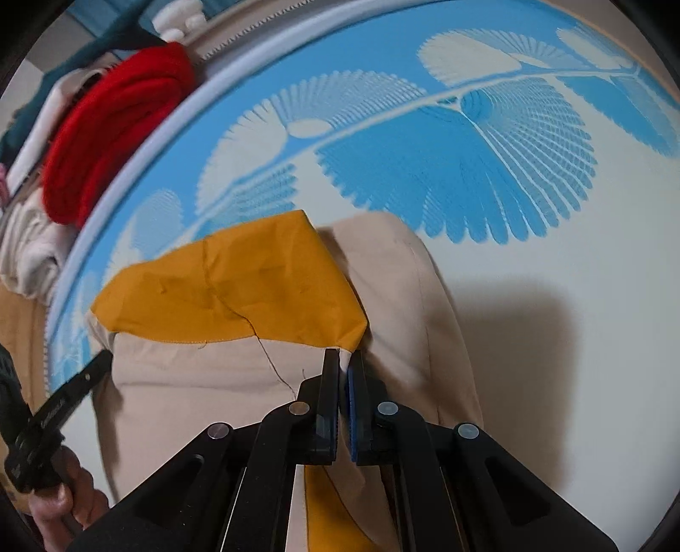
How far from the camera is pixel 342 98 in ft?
0.631

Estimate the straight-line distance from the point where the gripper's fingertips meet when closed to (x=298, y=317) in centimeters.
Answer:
3.1

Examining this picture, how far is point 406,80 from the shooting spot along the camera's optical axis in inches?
6.88

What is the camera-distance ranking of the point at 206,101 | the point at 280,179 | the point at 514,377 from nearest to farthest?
the point at 514,377 < the point at 280,179 < the point at 206,101

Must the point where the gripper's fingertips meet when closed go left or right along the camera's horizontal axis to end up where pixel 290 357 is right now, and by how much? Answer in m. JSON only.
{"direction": "left", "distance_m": 0.028}

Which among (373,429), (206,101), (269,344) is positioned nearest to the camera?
(373,429)

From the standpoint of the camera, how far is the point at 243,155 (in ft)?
0.700

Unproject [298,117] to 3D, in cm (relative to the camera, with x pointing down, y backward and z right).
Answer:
(-15.7, -20.4, -4.0)

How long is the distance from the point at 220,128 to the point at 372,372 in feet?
1.072

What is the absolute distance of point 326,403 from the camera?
0.082m

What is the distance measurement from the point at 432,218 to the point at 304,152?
4.54 inches

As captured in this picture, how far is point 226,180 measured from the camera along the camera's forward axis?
211mm

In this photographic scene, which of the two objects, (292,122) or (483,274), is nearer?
(483,274)

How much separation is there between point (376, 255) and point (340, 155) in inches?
3.52

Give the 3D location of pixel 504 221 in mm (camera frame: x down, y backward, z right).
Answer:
(-35, -116, 87)

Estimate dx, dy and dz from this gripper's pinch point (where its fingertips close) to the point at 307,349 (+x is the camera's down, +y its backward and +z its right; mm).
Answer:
(-4, 0, -19)

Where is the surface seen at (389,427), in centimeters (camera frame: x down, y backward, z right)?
(4.2, -6.8, 1.4)

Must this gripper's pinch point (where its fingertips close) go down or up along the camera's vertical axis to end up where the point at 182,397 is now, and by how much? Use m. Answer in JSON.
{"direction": "down", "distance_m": 0.038}

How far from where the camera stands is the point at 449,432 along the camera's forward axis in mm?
65

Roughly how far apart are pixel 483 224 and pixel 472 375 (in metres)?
0.077

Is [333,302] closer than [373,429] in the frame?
No

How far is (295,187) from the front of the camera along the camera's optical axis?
17.4 centimetres

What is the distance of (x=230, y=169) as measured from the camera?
21.5cm

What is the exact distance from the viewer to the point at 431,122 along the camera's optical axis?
0.495ft

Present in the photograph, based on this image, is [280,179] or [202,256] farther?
[280,179]

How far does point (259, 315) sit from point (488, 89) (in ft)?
0.794

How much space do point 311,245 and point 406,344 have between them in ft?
0.213
